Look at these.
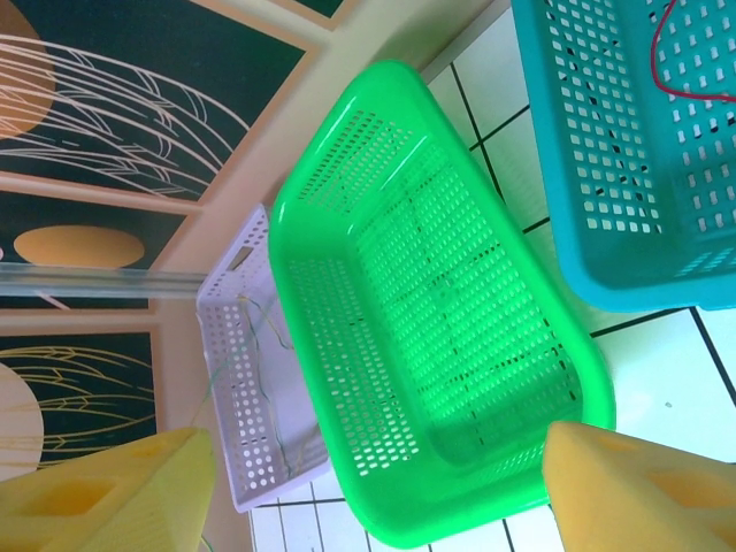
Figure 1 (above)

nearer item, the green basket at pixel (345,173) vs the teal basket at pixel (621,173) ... the teal basket
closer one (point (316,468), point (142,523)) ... point (142,523)
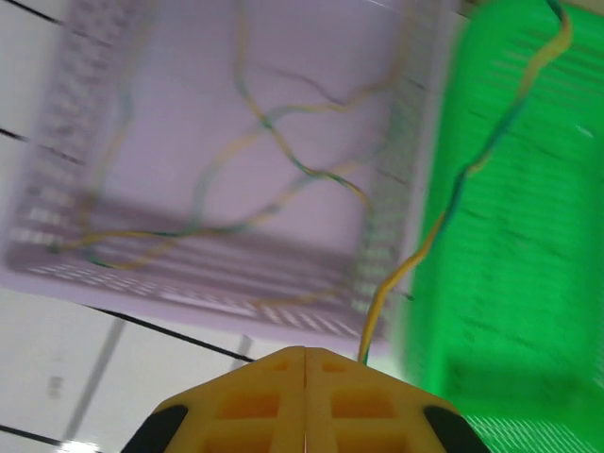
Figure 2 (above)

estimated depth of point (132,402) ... 288 mm
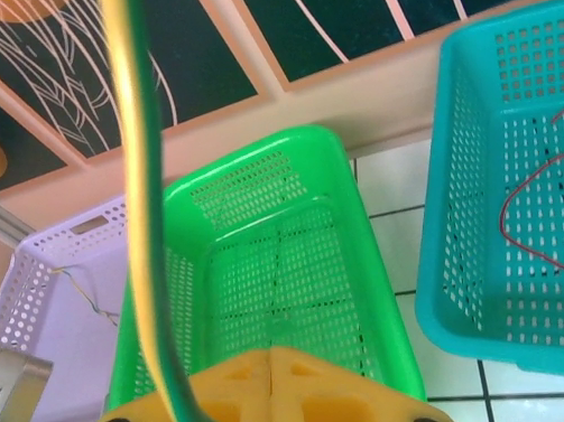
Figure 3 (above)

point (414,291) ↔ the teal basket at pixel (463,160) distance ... 132 mm
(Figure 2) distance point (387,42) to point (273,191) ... 187 mm
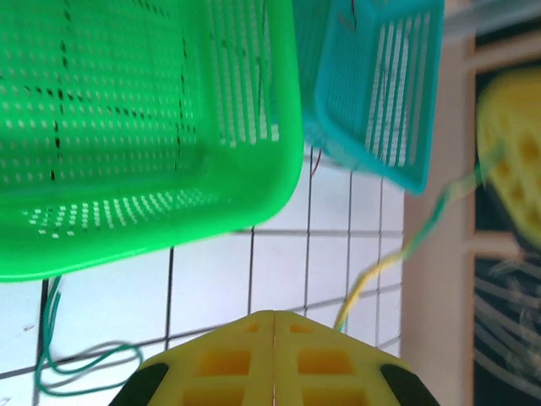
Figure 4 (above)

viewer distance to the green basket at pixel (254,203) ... 261 mm
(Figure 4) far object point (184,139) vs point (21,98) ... point (184,139)
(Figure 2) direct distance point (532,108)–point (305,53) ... 244 mm
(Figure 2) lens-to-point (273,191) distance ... 326 mm
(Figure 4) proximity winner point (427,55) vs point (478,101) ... point (427,55)
